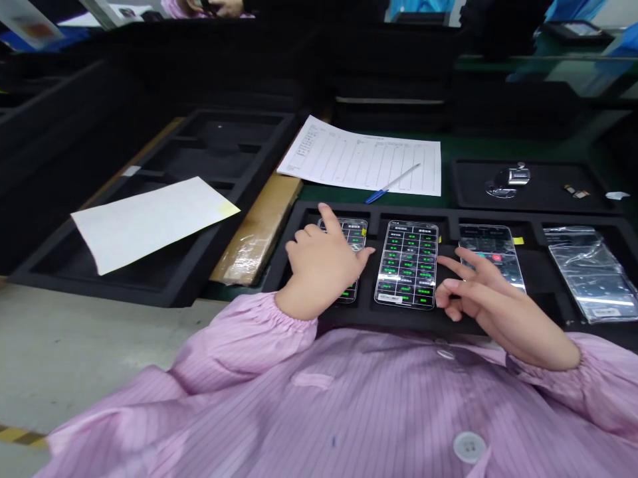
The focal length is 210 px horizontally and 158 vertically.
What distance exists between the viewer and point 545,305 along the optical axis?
0.201 m

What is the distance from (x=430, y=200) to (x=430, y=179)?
0.065 meters

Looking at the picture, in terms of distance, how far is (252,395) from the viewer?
17.3 cm

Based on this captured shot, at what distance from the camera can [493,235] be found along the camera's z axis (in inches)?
10.44

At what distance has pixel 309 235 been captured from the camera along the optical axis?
0.870ft

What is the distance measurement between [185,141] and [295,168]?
0.750 feet

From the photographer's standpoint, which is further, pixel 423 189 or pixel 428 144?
pixel 428 144

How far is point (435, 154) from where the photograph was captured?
1.305 ft

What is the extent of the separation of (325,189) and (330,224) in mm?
160

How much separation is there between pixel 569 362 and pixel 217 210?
1.390ft

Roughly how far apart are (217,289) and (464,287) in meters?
0.313

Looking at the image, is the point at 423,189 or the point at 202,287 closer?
the point at 202,287

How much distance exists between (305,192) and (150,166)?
0.283 metres

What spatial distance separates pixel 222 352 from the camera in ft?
0.601

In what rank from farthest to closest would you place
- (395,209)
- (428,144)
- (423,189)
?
(428,144)
(423,189)
(395,209)

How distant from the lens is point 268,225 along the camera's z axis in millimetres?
350

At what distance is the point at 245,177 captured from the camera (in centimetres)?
36.2

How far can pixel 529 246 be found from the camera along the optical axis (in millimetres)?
249

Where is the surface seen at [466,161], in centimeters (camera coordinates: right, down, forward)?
(27.0, -18.9, 34.5)

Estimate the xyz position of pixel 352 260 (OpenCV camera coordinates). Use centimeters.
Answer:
(3.9, 3.3, 24.0)

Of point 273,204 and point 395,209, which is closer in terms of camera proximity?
point 395,209

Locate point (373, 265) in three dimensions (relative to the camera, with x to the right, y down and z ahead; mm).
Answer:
(76, 47, 282)

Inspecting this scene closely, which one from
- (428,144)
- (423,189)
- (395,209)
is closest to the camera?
(395,209)
